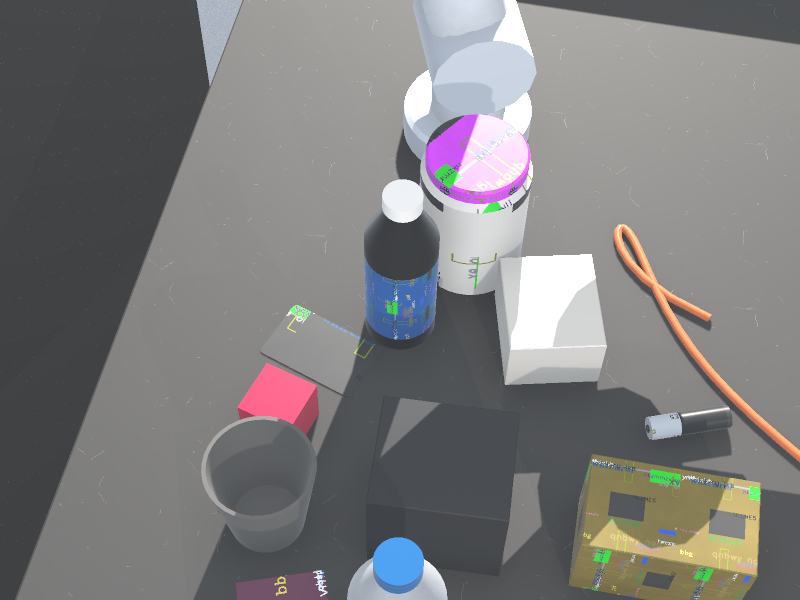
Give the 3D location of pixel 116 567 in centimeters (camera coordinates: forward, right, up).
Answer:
(97.7, -20.8, -19.6)

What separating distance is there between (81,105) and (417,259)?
2.169 feet

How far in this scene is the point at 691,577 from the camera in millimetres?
922

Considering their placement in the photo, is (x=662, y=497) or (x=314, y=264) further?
(x=314, y=264)

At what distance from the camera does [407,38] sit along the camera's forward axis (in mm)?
1282

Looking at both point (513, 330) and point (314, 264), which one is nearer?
point (513, 330)

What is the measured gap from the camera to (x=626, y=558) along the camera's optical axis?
91.6 cm

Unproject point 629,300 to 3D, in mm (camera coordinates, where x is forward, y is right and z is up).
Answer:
(1115, 192, 0)

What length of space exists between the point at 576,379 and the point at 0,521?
2.414 ft

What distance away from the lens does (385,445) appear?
0.927m

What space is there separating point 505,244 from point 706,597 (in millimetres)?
312

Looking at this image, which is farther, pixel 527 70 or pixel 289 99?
pixel 289 99

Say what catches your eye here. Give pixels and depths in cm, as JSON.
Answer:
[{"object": "battery", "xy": [688, 422], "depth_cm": 103.1}]

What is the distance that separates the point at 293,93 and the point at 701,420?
0.486 metres

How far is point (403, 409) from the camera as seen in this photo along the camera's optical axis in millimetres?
943

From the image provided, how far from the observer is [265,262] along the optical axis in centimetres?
113.2

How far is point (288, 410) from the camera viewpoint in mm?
1002

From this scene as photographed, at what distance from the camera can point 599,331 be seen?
40.66 inches
